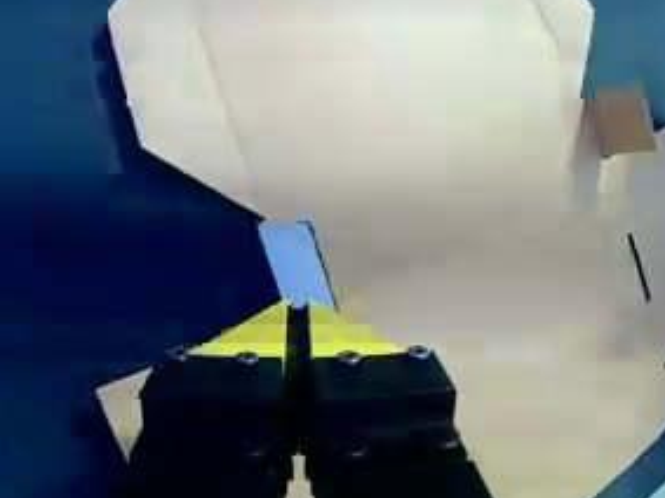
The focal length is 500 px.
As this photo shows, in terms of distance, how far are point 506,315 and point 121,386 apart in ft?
0.546

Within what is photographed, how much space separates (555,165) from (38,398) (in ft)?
0.853

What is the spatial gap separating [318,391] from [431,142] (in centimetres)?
15.7

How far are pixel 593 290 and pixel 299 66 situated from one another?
18.9 centimetres

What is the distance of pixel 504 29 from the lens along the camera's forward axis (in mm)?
232

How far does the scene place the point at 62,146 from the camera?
0.173 metres

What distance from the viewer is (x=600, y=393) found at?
24.0 cm

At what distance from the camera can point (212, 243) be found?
18.9 centimetres

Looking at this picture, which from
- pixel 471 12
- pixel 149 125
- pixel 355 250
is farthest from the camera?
pixel 471 12

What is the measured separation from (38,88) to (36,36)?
0.080 ft

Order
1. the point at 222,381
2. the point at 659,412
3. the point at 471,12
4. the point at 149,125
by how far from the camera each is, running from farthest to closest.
the point at 659,412 > the point at 471,12 > the point at 149,125 > the point at 222,381

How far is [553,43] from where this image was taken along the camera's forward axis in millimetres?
241

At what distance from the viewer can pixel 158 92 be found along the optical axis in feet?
0.593

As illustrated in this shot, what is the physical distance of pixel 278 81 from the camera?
0.196 metres

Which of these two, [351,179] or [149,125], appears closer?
[149,125]

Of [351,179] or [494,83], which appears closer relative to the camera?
[351,179]

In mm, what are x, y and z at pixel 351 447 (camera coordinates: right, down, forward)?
(3, 33, 76)

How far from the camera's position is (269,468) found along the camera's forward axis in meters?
0.072

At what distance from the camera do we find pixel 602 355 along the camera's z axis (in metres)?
0.241

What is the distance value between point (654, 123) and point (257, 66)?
25.1cm

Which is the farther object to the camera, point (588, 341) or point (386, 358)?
point (588, 341)

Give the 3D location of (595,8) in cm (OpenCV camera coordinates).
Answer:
(17.3, -14.2, 25.8)

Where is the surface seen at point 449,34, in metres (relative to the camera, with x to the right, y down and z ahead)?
(0.059, -0.102, 0.222)
